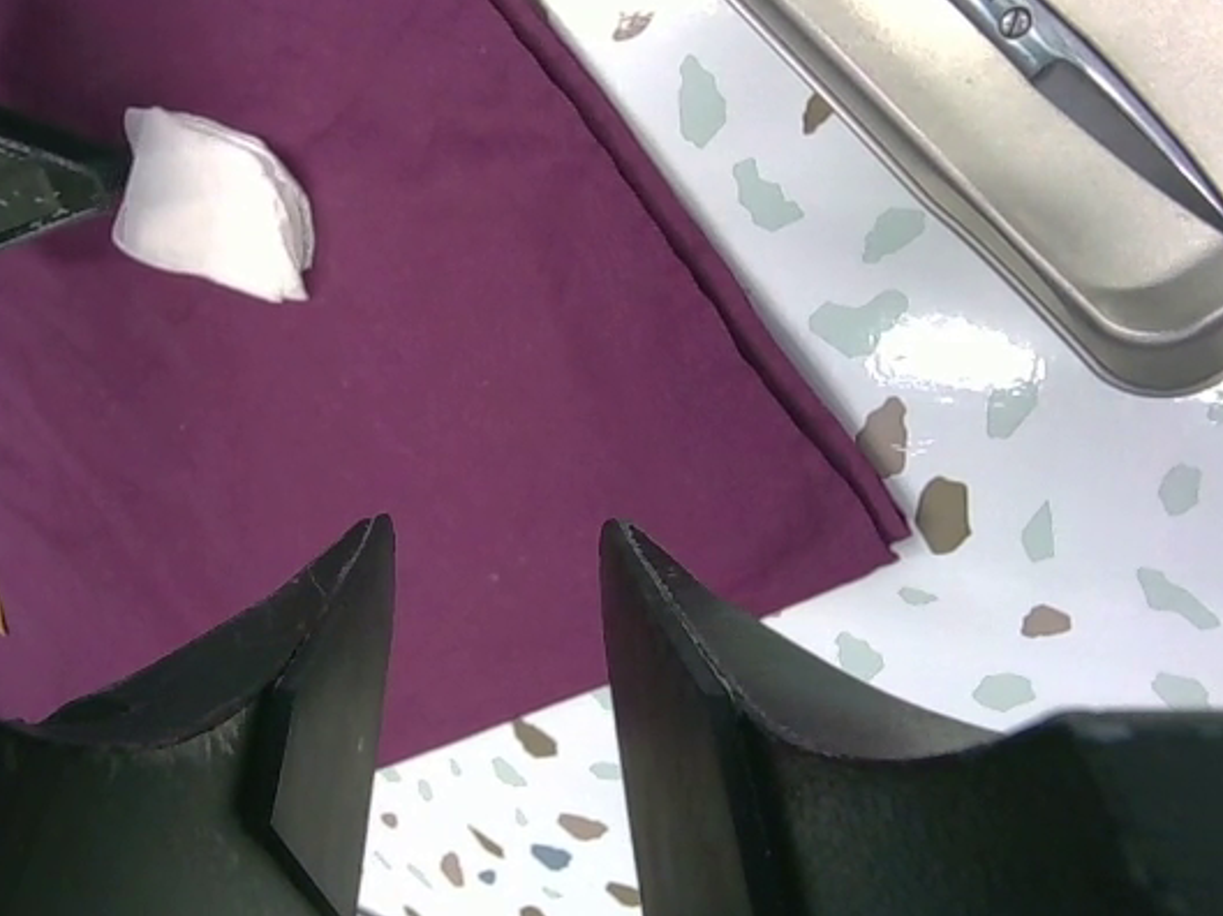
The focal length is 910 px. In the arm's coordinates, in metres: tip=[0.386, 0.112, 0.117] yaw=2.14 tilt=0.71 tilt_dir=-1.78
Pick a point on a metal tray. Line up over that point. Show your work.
Metal tray: at (1124, 271)
Where the gripper would land: (708, 368)
Offset right in the picture ~ 0.082 m
Offset up in the picture ~ 0.034 m
Picture right, in the arm's axes = (cos(yaw), sin(yaw)) = (cos(2.14), sin(2.14)) = (-0.539, 0.842)
Picture up, in the arm's axes = (-sin(yaw), cos(yaw)) = (-0.842, -0.539)
Move = offset right * picture right + offset up * picture up = 0.082 * (-0.539, 0.842) + 0.034 * (-0.842, -0.539) = (-0.073, 0.051) m
New position = tip + move = (0.386, 0.112) + (-0.073, 0.051) = (0.313, 0.163) m
Length of the move = sqrt((-0.073)**2 + 0.051**2) = 0.089 m
Lined up before the move (within 0.02 m)? 0.089 >= 0.02, so no
